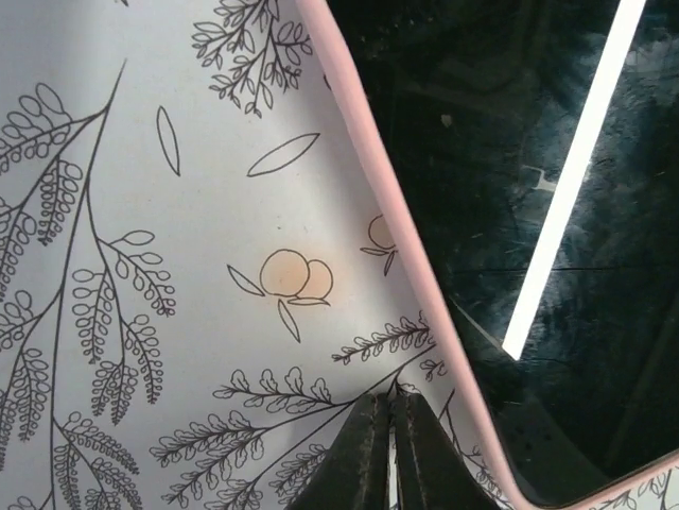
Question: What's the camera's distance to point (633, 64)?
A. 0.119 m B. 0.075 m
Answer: B

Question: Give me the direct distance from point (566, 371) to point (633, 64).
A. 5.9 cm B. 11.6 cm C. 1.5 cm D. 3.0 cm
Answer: A

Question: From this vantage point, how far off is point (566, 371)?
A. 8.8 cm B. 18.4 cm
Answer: A

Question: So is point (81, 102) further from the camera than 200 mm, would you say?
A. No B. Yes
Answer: A

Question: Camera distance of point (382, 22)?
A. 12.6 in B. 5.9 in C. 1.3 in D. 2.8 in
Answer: D

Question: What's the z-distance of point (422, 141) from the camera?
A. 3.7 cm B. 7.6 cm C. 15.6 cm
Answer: B

